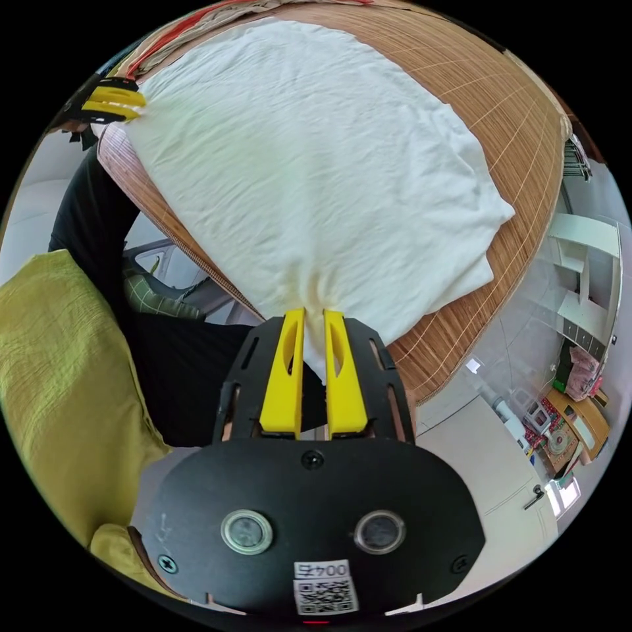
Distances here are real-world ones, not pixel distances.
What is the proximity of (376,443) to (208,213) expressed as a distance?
0.262 m

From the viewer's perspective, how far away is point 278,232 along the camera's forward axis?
19.6 cm

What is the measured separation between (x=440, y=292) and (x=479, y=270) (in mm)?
97

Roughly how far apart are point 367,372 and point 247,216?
20.9cm

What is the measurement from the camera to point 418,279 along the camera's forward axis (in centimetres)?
21.9

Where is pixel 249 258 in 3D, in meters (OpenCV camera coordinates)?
(-0.083, -0.076, 0.206)

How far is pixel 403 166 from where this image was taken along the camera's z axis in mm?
185

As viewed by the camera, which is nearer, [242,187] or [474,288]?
[242,187]

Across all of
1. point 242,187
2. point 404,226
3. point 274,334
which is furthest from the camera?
point 404,226

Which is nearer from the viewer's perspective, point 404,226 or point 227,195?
point 227,195

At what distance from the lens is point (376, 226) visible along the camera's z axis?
205mm

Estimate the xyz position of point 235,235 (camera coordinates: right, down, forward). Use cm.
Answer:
(-9.9, -10.2, 19.4)

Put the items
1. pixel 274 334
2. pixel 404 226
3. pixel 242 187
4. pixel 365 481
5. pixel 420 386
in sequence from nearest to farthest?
pixel 365 481 < pixel 274 334 < pixel 242 187 < pixel 404 226 < pixel 420 386

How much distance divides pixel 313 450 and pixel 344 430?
17 millimetres

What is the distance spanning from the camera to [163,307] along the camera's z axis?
31.6cm

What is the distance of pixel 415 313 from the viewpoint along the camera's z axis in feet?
0.714

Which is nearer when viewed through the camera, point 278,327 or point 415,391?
point 278,327

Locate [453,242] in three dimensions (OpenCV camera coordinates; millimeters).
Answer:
(199, -114, 211)

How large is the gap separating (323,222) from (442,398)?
1697mm

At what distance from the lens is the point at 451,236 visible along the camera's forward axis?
20.9 cm

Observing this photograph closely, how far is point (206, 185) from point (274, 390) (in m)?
0.244

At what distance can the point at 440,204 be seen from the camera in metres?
0.199

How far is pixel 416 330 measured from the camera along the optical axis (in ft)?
0.841
